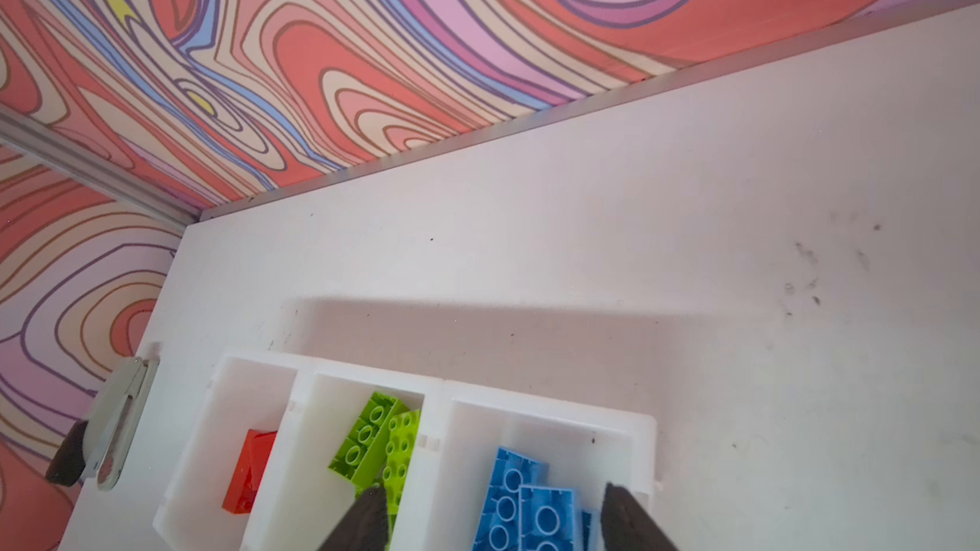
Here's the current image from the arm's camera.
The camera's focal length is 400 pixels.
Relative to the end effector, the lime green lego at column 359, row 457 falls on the left.
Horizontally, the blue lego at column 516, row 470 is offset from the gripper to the right.
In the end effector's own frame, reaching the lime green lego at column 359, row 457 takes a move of 3.7 in left, 6.2 in down and 5.9 in forward.
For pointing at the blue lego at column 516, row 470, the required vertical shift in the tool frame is down.
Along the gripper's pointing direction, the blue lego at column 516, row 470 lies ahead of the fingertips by 4.5 in.
